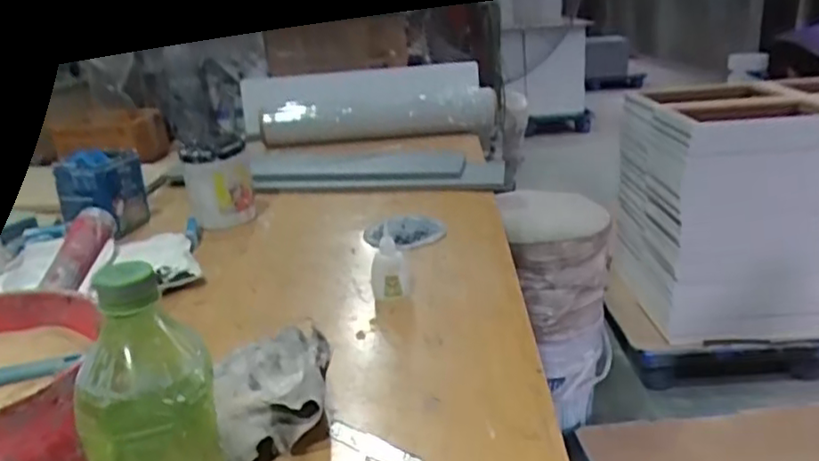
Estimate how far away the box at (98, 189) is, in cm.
99.3
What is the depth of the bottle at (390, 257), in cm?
73.8
